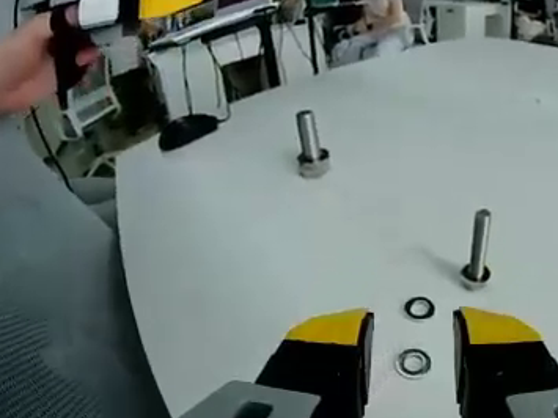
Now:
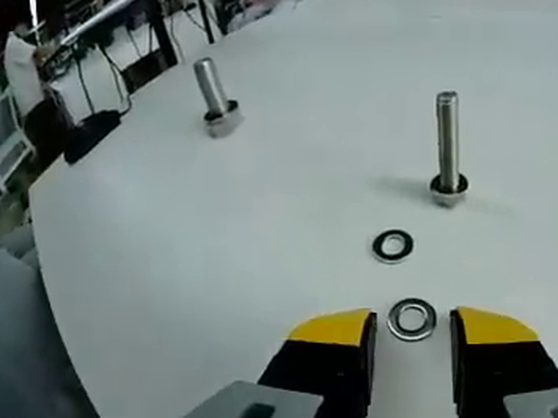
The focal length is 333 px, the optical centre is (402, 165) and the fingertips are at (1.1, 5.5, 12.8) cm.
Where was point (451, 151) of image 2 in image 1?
[480, 252]
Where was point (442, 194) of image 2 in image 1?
[468, 280]
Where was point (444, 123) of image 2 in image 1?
[477, 231]
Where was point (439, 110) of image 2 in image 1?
[476, 221]
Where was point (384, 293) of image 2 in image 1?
[404, 343]
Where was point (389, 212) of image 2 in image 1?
[422, 280]
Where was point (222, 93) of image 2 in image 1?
[316, 141]
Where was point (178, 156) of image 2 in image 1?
[266, 184]
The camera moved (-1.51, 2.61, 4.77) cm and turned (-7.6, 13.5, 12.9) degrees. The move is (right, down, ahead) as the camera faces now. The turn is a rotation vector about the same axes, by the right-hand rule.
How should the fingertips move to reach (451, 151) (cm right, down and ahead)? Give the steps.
Match in image 1: (480, 252)
Lens distortion: small
Corrected for the turn = (480, 252) rotated by (7.6, -13.5, -12.9) degrees = (411, 195)
Disparity in y = 195 − 151 = 44 px
Pixels from centre = 195 − 165 = 30 px
Depth = (focal length × move down − pixels from centre × move ahead) ÷ disparity = (333 × 2.61 − 30 × 4.77) ÷ 44 = (869.13 − 143.1) ÷ 44 = 726.03 ÷ 44 = 16.5 cm
Right of the camera = (x − centre x) × depth ÷ focal length = (451 − 402) × 16.5 ÷ 333 = 2.4 cm
Down from the camera = (y − centre y) × depth ÷ focal length = (151 − 165) × 16.5 ÷ 333 = -0.7 cm
Offset = (right, down, depth) − fingertips = (2.4, -0.7, 16.5) − (1.1, 5.5, 12.8) = (1.3, -6.2, 3.7) cm
Between the fingers? no
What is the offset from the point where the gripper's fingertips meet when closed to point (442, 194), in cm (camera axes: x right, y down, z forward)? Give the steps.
Match in image 1: (468, 280)
Lens distortion: too large to triangulate
Estimated depth ≈ 17.1 cm
Right of the camera = (x − centre x) × depth ÷ focal length = (442 − 402) × 17.1 ÷ 333 = 2.1 cm
Down from the camera = (y − centre y) × depth ÷ focal length = (194 − 165) × 17.1 ÷ 333 = 1.5 cm
Offset = (right, down, depth) − fingertips = (2.1, 1.5, 17.1) − (1.1, 5.5, 12.8) = (1.0, -4.0, 4.3) cm
Between the fingers? no
